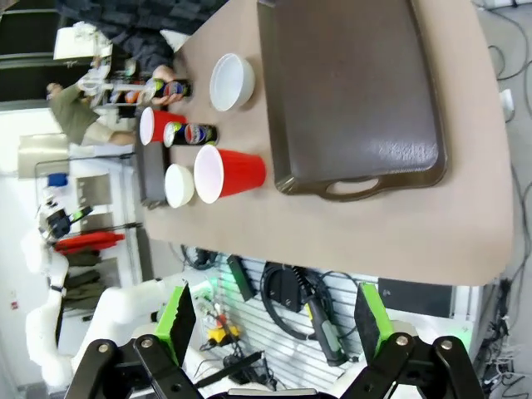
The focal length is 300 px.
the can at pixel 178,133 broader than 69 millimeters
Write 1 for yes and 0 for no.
0
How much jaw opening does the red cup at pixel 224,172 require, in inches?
about 3.1 inches
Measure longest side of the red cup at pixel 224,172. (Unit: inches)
about 5.0 inches
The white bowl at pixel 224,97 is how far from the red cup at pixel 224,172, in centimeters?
about 21.5 centimeters
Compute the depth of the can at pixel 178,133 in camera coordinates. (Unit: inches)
about 23.6 inches
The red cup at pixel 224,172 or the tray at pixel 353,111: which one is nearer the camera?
the tray
